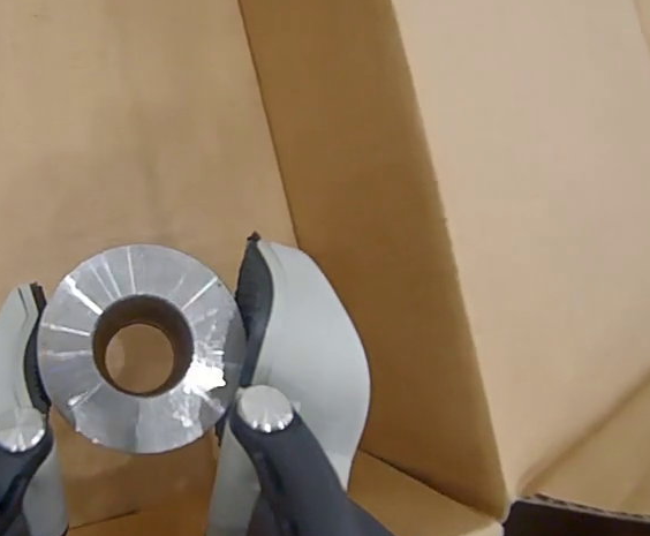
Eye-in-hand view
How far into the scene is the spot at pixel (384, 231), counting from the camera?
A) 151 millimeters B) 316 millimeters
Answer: A
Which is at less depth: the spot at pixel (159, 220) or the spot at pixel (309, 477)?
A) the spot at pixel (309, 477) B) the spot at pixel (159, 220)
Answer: A
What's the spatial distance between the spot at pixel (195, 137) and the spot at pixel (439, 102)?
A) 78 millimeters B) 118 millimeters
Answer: A
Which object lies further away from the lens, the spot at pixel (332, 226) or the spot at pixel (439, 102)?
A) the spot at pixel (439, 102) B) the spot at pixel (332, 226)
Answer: B
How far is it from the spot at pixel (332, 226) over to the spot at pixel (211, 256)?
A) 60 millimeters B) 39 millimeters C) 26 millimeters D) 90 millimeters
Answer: B
